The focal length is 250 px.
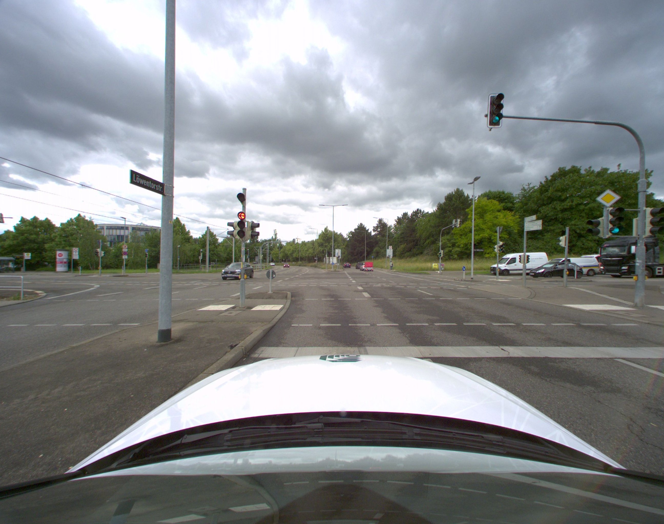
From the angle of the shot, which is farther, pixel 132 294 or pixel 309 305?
pixel 132 294

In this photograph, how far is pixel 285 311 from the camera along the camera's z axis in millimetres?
7607

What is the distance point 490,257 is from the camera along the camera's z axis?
45.6 meters

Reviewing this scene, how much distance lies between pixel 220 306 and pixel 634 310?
41.8 feet

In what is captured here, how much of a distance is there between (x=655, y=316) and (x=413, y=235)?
65.8 meters

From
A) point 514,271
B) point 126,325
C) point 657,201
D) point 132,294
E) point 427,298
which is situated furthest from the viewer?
point 657,201

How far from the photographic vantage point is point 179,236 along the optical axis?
6099 centimetres

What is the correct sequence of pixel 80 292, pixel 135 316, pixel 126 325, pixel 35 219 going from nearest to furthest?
pixel 126 325
pixel 135 316
pixel 80 292
pixel 35 219

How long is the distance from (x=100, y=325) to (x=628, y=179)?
63209 mm

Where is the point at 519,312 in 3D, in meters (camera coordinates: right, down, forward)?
(5.33, 1.50, 7.27)

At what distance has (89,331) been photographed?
5579 millimetres

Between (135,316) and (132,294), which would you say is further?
(132,294)

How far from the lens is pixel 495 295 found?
10721 millimetres

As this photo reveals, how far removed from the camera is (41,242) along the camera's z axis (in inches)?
2077

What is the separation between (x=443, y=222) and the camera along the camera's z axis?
53.6 metres

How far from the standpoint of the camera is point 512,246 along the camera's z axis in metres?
44.9

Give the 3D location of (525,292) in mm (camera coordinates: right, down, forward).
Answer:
(8758, 1476, 11536)

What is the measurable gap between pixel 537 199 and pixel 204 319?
5924 cm

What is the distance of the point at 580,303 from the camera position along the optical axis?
8591mm

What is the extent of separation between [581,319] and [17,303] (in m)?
18.8

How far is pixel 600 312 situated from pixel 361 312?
6.80 meters

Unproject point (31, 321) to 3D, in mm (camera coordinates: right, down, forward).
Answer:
(-8131, 1610, 6610)
